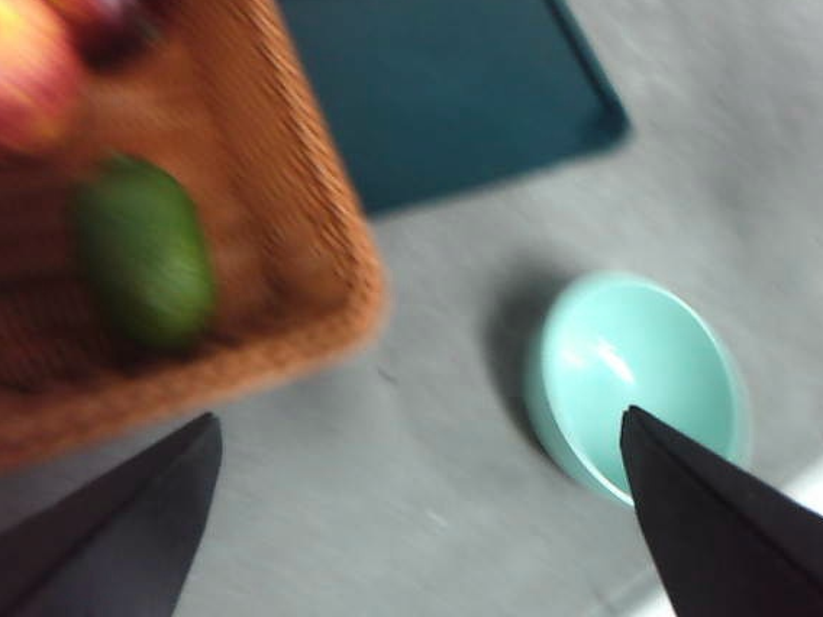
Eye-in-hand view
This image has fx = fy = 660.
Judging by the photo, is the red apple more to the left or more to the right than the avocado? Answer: left
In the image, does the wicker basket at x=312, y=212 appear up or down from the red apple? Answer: down
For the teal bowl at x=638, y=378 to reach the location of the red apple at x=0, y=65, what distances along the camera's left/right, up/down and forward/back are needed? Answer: left 11.6 inches, up 5.7 inches, back 5.8 inches
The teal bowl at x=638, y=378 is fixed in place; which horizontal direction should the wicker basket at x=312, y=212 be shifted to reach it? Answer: right
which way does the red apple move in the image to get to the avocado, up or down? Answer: down
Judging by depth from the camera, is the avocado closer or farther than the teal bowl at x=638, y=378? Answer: closer
